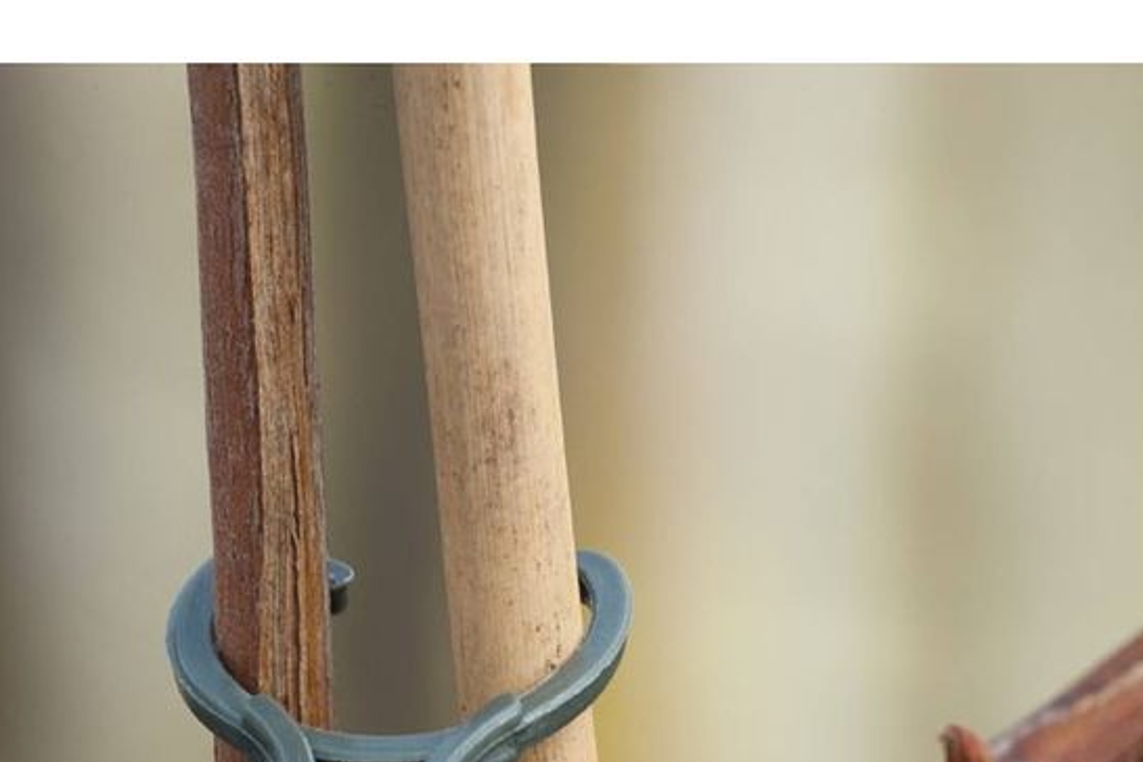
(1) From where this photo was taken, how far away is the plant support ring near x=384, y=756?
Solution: 22.2 cm or so.
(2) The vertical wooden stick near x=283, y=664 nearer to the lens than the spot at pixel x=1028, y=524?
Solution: yes
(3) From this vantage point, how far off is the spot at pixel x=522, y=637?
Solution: 22.2 cm or so.
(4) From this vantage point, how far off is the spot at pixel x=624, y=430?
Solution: 31.0 cm or so.
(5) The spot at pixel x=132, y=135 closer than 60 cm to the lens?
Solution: yes
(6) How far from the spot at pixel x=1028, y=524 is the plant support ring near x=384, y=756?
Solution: I get 11.6 cm.
